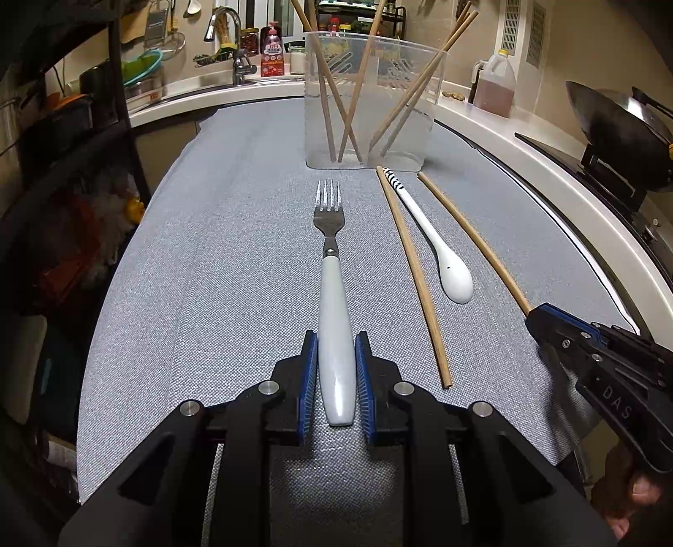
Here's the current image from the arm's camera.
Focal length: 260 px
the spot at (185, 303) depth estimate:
0.137 m.
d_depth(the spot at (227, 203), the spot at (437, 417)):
0.152 m.
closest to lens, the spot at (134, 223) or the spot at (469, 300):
The spot at (469, 300).
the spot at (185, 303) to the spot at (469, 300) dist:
0.179 m.
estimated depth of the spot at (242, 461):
0.047 m.
